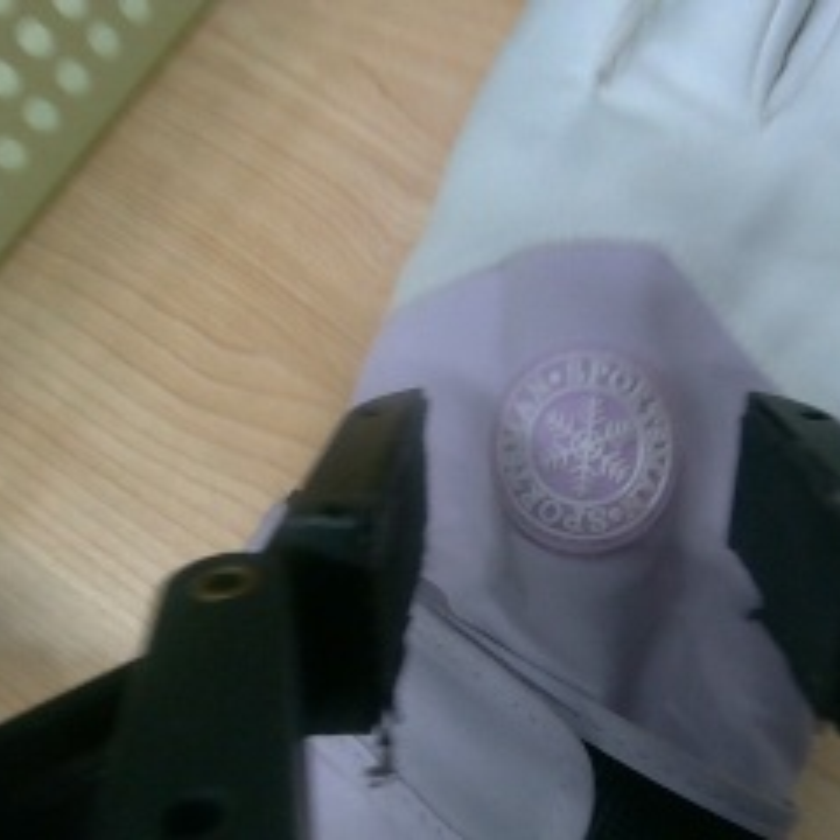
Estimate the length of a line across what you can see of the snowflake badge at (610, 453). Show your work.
Real size ≈ 2.4 cm
Edge pixels: (498, 453), (673, 453)
Size in pixels = 673 - 498 = 175 px
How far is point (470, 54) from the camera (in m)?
0.23
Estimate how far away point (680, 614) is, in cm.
10.0
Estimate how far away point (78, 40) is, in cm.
22.0
